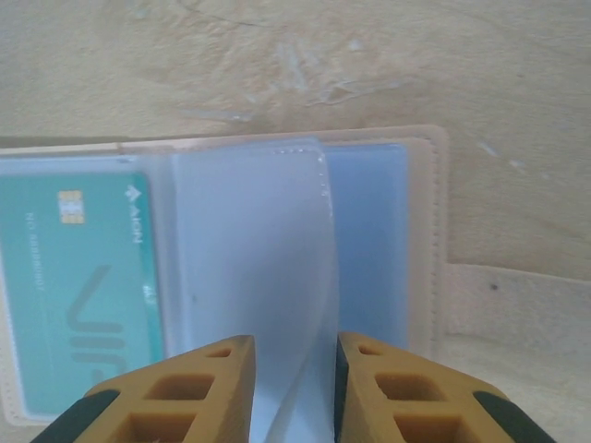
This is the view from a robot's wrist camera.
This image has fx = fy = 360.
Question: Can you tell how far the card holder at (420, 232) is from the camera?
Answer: 0.107 metres

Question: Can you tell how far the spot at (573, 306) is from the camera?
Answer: 0.106 metres

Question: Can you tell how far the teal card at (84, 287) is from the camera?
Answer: 0.126 metres

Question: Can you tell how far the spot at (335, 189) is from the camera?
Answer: 0.107 metres

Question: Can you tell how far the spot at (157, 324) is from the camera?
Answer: 0.123 metres

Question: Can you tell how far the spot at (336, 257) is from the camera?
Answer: 0.106 metres

